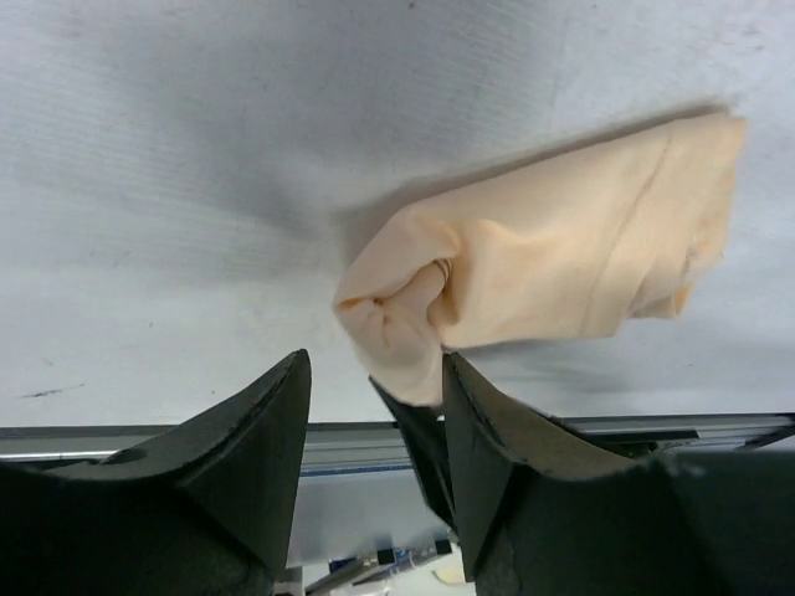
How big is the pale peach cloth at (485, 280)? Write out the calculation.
Actual size ≈ 15.0 cm
Edge pixels: (348, 332), (732, 189)
Size in the image = √((732 − 348)² + (332 − 189)²) = 410 px
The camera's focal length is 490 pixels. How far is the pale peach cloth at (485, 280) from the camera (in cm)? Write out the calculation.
Depth = focal length × actual size / size in the image = 490 × 15.0 / 410 = 17.9 cm
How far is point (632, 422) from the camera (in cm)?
48.0
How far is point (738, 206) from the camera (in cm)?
20.5
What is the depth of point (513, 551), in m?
0.065
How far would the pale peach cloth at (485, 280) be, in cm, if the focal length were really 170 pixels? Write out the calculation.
Depth = focal length × actual size / size in the image = 170 × 15.0 / 410 = 6.2 cm
